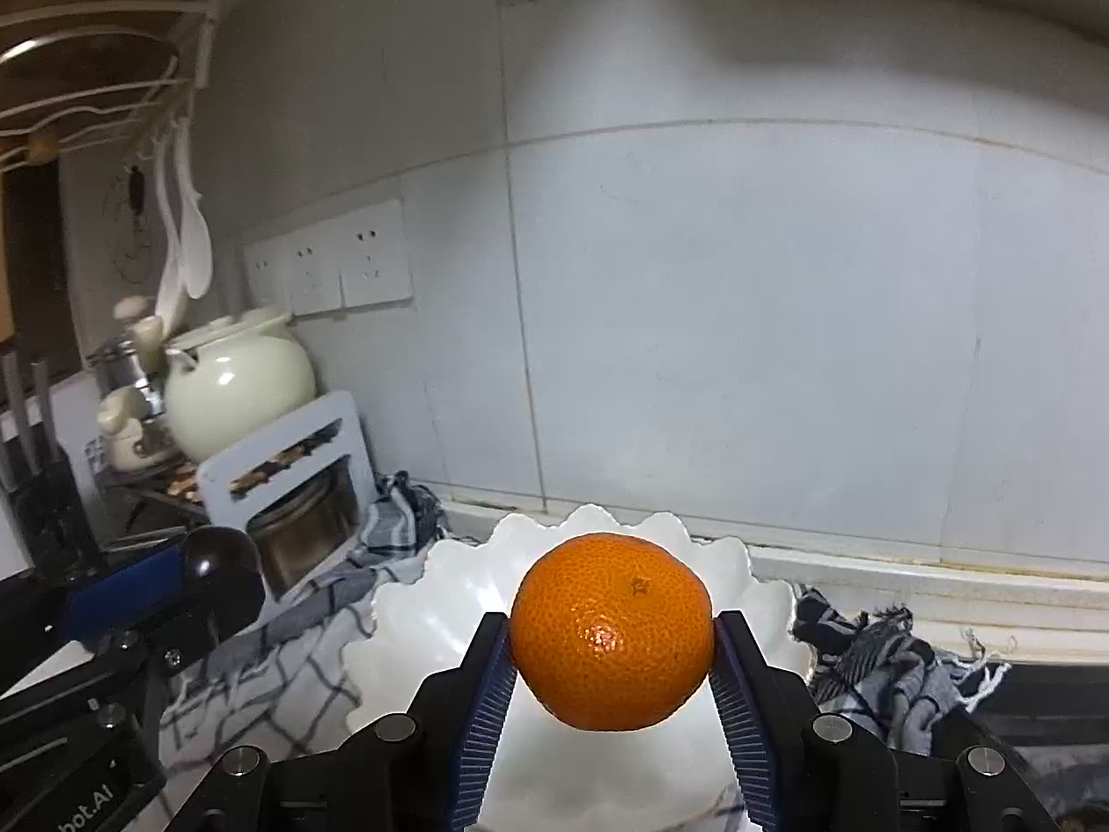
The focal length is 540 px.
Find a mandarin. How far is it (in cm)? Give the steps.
Location: (611, 617)
Edges: (510, 631), (712, 631)
Size in the image = 712 − 510 = 202 px
Real size ≈ 4.3 cm
Distance = focal length × real size ÷ size in the image = 540 × 4.3 ÷ 202 = 11.5 cm
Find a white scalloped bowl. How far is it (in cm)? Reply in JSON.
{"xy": [561, 788], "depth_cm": 27.8}
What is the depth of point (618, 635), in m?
0.104
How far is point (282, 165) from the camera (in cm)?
41.4
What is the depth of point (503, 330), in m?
0.419
